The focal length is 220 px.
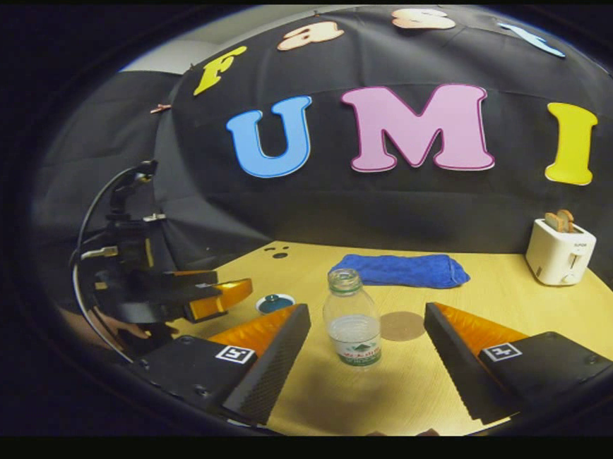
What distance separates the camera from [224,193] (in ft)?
2.577

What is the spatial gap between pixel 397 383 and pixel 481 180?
1.855 feet

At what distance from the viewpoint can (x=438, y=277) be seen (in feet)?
1.461

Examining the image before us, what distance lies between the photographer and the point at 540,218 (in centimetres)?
32.4

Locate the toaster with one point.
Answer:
[558,252]

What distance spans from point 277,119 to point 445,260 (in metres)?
0.709

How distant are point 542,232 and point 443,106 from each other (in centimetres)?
45.1

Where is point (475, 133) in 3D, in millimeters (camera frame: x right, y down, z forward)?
(387, -285, 343)

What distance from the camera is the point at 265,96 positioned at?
558 mm

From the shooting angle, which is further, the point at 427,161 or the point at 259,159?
the point at 259,159

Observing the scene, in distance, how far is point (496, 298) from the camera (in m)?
0.299

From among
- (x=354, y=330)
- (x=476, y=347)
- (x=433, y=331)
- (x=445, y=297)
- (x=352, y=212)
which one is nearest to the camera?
(x=476, y=347)

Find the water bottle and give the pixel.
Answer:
(352,317)

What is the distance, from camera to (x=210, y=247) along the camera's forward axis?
90.0cm

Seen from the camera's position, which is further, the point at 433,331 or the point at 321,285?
the point at 321,285

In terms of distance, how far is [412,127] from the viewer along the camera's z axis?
0.428 meters

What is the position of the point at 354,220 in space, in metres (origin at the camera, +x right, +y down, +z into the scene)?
(0.154, -0.034, 0.674)

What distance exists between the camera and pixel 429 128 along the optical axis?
0.406 m

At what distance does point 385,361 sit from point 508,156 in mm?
603
